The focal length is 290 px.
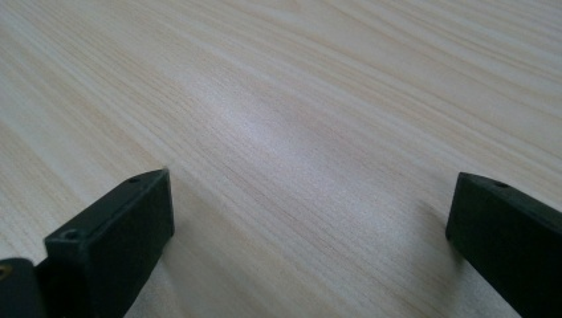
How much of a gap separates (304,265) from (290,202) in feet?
0.072

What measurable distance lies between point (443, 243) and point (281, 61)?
0.099 meters

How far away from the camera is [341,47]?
0.457 feet

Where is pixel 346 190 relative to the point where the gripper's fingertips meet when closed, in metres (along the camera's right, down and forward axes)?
(0.015, 0.005, -0.007)

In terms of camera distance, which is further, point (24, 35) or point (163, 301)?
point (24, 35)

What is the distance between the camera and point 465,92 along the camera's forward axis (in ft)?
0.414

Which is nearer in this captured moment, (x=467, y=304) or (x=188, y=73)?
(x=467, y=304)

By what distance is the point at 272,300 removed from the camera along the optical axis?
8.9cm

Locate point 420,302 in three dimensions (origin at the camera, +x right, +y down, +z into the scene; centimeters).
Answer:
(4.4, 4.5, 8.9)

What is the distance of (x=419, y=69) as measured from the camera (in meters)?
0.132

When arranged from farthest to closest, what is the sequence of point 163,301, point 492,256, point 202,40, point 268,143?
point 202,40 → point 268,143 → point 163,301 → point 492,256

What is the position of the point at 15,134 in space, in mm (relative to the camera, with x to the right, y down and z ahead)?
(-108, -10, 117)

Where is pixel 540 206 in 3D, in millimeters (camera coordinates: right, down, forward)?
(56, 10, 62)

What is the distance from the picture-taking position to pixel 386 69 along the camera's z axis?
0.132 meters

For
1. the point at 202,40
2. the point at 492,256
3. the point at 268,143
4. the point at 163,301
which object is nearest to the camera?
the point at 492,256

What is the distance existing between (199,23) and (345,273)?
5.31 inches

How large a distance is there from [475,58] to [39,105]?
0.198 metres

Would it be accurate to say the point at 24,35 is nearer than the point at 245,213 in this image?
No

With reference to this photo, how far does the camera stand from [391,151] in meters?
0.113

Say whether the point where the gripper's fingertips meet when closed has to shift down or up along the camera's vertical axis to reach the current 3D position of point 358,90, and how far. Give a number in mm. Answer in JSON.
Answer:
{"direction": "up", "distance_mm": 37}

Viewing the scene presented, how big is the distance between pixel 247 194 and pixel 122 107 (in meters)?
0.068

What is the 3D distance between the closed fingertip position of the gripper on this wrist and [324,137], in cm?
1.8

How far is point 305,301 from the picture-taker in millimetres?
89

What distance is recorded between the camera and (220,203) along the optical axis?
0.104 m

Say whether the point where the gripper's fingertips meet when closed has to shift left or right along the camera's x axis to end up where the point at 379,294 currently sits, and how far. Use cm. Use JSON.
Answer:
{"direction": "right", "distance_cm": 2.2}

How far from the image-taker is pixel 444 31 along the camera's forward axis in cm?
14.4

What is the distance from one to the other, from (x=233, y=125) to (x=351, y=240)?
64 mm
